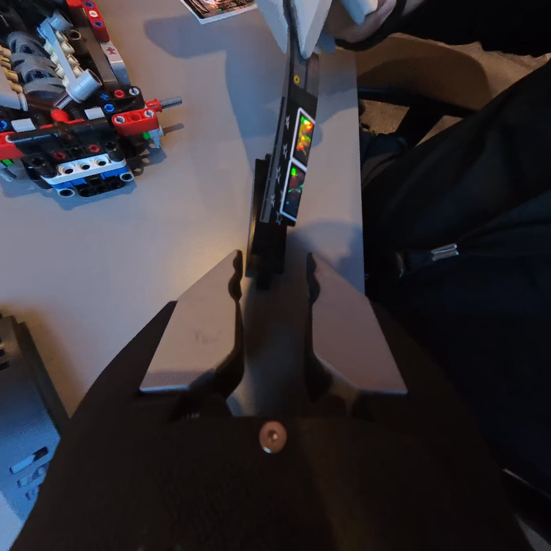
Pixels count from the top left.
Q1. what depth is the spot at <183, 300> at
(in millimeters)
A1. 93 mm.

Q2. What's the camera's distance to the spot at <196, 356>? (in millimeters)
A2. 71 mm.

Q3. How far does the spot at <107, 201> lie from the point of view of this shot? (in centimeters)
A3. 14.2 cm.

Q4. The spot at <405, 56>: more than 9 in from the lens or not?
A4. Yes.

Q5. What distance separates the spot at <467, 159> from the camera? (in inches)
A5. 6.5 in.

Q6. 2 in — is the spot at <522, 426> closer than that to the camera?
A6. No.

